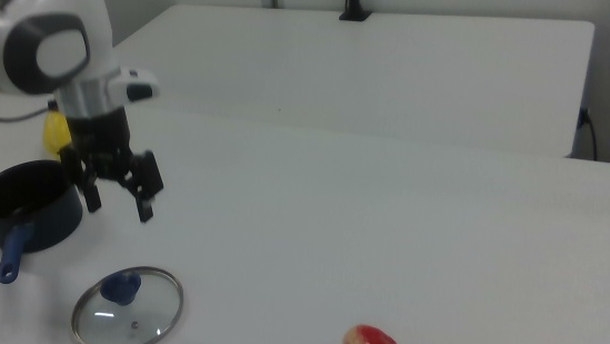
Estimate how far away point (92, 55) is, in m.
0.801
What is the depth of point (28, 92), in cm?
73.0
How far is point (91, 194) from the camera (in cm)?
94.9
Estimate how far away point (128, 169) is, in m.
0.899
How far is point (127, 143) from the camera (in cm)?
87.9
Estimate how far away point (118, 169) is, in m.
0.886
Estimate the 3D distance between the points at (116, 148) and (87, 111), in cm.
6.5
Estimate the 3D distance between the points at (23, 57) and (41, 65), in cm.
2.0
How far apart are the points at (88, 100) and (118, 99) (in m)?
0.037
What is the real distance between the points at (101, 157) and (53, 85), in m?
0.169
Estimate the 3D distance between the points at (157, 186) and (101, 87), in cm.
15.4
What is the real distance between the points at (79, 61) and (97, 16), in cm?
6.8
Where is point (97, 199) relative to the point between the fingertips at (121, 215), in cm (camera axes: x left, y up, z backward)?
3.8, 2.1, -1.7
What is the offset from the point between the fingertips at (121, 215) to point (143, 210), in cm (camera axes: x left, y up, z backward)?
-3.7, 0.9, 3.7
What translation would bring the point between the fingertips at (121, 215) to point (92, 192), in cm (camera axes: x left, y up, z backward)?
4.2, 3.2, -0.6
